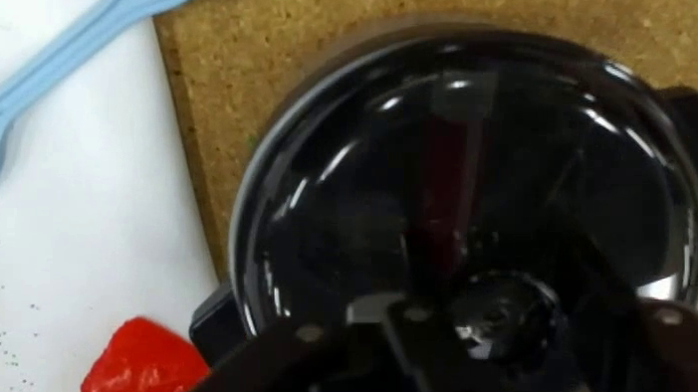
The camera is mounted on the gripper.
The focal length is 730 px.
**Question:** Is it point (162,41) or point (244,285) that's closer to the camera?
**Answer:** Point (244,285) sits closer.

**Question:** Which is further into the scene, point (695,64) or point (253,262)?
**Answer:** Probably point (695,64).

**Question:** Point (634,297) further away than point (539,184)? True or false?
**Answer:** False.

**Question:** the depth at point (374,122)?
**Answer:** Looks like 165 millimeters.

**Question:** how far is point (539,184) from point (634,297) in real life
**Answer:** Just about 40 millimeters.

